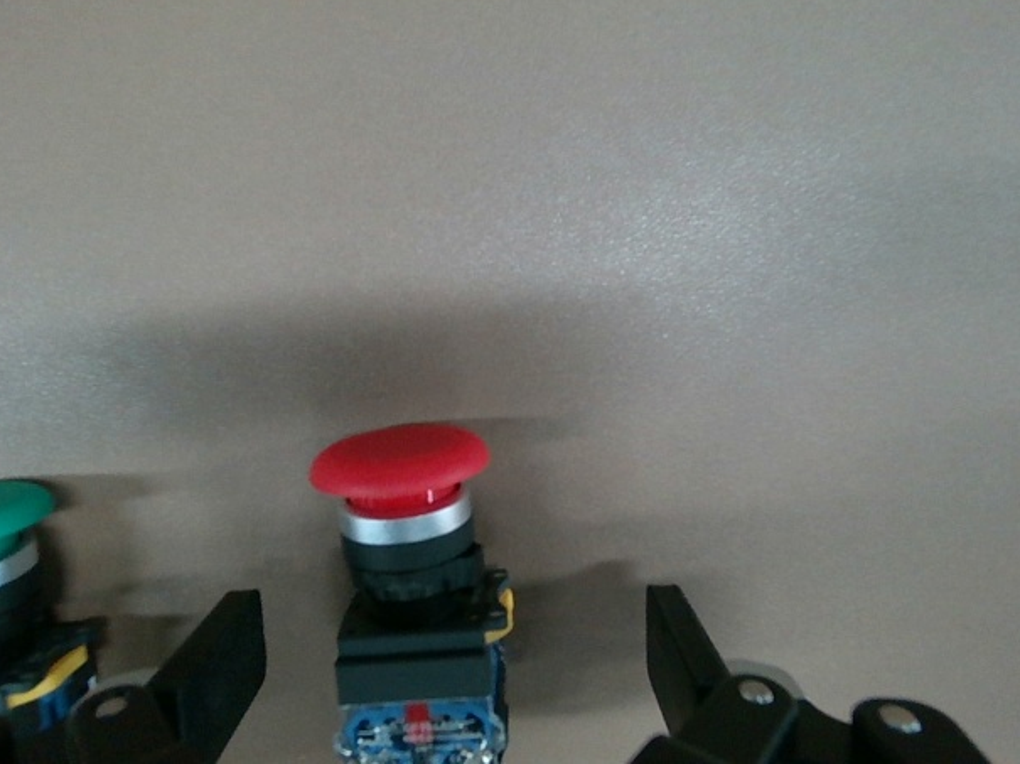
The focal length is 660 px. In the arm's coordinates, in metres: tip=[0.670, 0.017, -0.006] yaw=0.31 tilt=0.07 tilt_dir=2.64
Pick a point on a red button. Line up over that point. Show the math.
Red button: at (402, 469)
Spot straight below the gripper: (455, 599)
Error right in the picture ≈ -0.008 m
Error up in the picture ≈ 0.038 m
Picture right, in the arm's axes = (cos(yaw), sin(yaw)) = (cos(0.31), sin(0.31)) = (0.952, 0.305)
Picture up, in the arm's axes = (-sin(yaw), cos(yaw)) = (-0.305, 0.952)
Move = error right × picture right + error up × picture up = -0.008 × (0.952, 0.305) + 0.038 × (-0.305, 0.952) = (-0.019, 0.034) m
New position = tip + move = (0.670, 0.017) + (-0.019, 0.034) = (0.651, 0.051) m
Length of the move = √((-0.019)² + 0.034²) = 0.039 m
Already lined up (within 0.02 m)? 0.039 ≥ 0.02, so no
